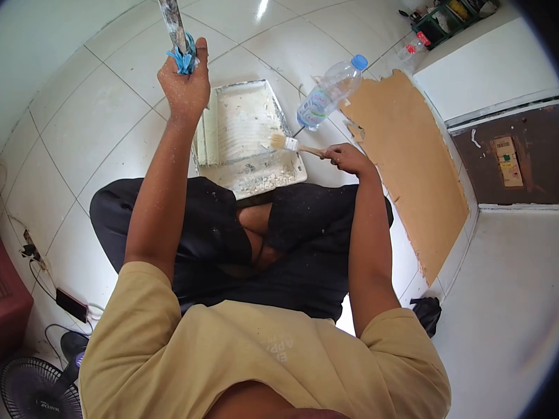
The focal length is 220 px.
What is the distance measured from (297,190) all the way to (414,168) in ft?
1.988

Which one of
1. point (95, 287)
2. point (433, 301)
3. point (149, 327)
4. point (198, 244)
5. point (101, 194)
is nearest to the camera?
point (149, 327)

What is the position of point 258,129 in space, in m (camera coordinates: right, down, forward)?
(-0.058, -0.235, 0.603)

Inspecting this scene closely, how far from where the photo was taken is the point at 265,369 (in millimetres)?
196

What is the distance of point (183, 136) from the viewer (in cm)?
30.0

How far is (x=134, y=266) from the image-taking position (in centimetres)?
26.3

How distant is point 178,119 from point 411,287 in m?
1.079

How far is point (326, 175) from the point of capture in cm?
68.4

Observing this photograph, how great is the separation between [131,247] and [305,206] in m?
0.373

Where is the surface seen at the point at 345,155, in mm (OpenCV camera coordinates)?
(164, -131, 502)

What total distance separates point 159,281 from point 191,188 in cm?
24.1

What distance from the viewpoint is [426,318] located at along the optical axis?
78.8 centimetres

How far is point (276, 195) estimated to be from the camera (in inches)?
21.23

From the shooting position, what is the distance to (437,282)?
0.891m

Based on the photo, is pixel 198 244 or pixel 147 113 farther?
pixel 147 113

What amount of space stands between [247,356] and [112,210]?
325 millimetres

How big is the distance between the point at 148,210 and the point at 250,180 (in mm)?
359

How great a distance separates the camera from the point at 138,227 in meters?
0.284

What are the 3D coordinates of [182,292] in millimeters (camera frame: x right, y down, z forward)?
(-198, 174, 390)

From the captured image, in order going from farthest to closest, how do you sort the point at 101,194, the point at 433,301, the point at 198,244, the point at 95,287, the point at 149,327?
1. the point at 433,301
2. the point at 95,287
3. the point at 198,244
4. the point at 101,194
5. the point at 149,327

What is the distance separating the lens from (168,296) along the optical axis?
0.268 metres

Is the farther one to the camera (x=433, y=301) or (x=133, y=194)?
(x=433, y=301)

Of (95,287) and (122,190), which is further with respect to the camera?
(95,287)
